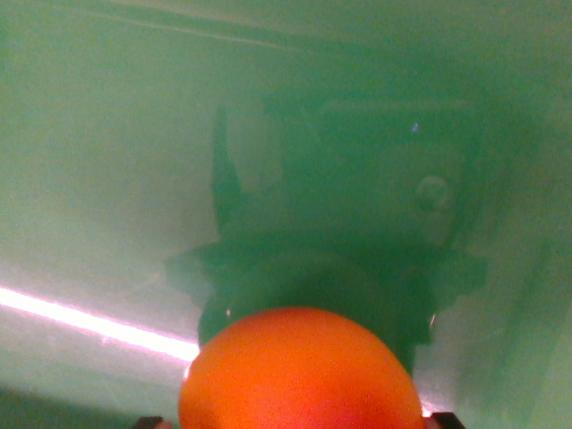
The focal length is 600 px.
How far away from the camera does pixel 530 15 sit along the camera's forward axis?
6.00 inches

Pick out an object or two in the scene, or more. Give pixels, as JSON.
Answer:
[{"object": "orange fruit", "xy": [302, 384]}]

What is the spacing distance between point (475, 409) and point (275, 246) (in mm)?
74

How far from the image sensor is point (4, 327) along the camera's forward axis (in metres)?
0.176

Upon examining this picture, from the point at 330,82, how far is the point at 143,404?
0.349 ft

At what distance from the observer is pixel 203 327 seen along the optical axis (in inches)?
6.78

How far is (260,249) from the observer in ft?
0.549

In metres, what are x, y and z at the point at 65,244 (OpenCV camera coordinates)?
(-0.062, 0.008, 0.171)

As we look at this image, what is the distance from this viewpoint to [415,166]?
0.526ft

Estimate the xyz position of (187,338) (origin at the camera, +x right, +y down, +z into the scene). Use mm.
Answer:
(-28, 36, 173)

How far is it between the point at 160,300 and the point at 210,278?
0.052ft

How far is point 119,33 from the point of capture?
0.526 ft

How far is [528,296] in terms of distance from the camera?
0.538 ft

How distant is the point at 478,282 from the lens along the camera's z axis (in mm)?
164

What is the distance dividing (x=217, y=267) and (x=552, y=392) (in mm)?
100
